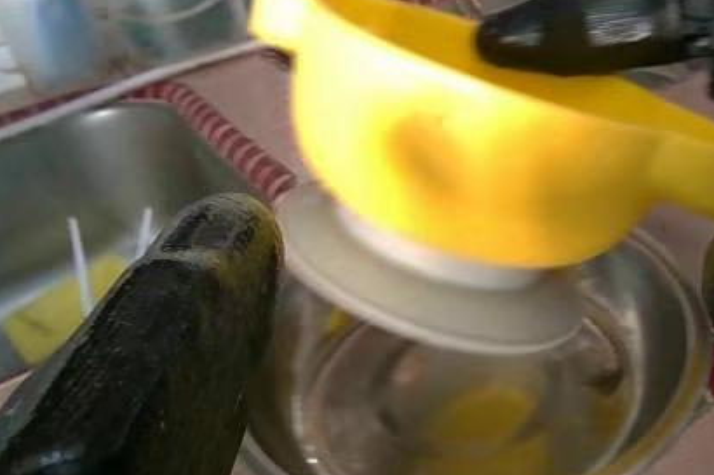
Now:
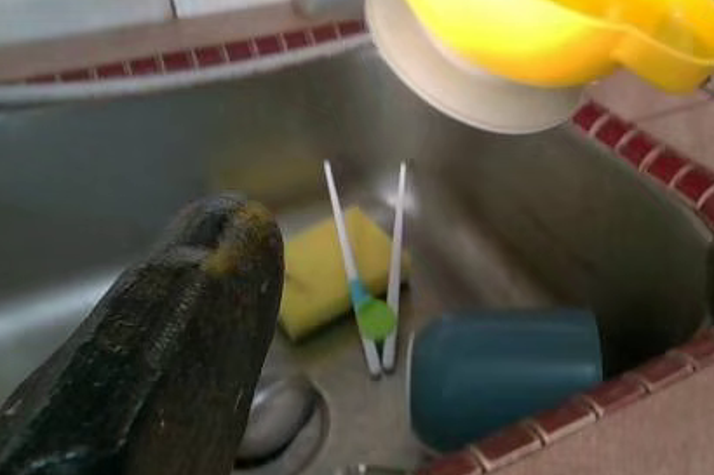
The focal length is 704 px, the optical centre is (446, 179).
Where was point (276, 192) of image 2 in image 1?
[30, 251]
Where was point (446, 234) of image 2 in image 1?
hidden
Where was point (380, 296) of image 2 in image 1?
hidden
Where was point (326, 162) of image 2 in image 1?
[73, 218]
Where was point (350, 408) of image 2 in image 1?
hidden
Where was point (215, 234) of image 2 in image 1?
on the gripper
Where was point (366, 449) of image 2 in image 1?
hidden
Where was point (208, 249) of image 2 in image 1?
on the gripper
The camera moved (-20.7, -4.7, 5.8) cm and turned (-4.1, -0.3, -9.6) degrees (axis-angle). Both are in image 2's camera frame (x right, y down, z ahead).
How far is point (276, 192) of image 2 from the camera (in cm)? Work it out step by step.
Match in image 1: (30, 251)
Lens distortion: small
Without the rotation = (30, 251) rotated by (4.1, 0.3, 9.6) degrees = (33, 131)
Parallax in x = 33 - 276 = -243 px
Pixels from centre = 33 - 446 = -413 px
Depth = (focal length × move right - pixels from centre × move ahead) / parallax = (704 × (-20.7) - (-413) × 5.8) / (-243) = (-14572.8 - (-2395.4)) / (-243) = -12177.4 / (-243) = 50.1 cm
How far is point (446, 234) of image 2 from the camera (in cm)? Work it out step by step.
Match in image 1: hidden, so can't triangulate
Estimated depth ≈ 51.2 cm
